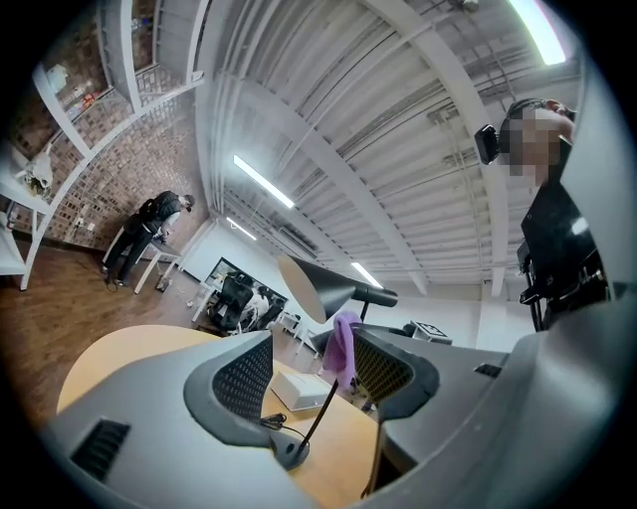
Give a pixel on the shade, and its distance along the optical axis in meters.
(x=318, y=282), 0.2 m
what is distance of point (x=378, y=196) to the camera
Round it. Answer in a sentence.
That's 2.1 m.
